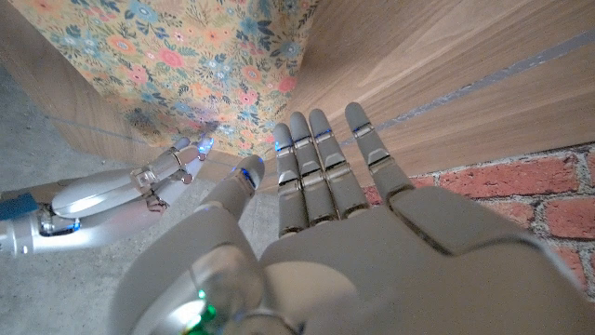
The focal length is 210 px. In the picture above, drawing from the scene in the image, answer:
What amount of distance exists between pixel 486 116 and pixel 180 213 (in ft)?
2.558

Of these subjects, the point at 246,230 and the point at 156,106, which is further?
the point at 246,230

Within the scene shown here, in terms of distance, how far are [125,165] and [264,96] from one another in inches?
24.00

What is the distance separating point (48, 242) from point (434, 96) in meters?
0.416

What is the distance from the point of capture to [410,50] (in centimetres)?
20.1

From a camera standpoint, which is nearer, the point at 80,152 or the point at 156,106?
the point at 156,106

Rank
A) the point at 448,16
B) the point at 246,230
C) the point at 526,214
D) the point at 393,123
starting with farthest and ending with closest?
1. the point at 246,230
2. the point at 526,214
3. the point at 393,123
4. the point at 448,16

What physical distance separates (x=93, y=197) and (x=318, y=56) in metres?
0.236

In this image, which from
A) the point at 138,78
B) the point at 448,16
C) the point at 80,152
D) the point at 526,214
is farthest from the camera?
the point at 80,152

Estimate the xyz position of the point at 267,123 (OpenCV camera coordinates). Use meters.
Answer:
(-0.038, -0.067, 0.305)

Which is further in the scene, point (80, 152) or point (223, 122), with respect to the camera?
point (80, 152)

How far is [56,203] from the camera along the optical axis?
0.168 metres

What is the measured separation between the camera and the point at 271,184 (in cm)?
73.1

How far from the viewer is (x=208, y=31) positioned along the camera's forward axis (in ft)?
0.568

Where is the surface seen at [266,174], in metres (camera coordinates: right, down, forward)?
(-0.080, 0.005, 0.617)

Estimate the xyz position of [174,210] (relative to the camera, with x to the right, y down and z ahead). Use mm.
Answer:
(-389, 115, 678)

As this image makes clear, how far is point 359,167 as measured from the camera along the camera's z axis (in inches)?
20.20

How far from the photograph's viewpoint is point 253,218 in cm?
83.4

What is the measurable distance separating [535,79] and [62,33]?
0.460m

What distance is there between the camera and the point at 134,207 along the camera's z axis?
21.2cm

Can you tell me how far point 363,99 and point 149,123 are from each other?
317 millimetres

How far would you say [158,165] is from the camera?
0.696ft

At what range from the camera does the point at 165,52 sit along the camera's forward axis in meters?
0.195
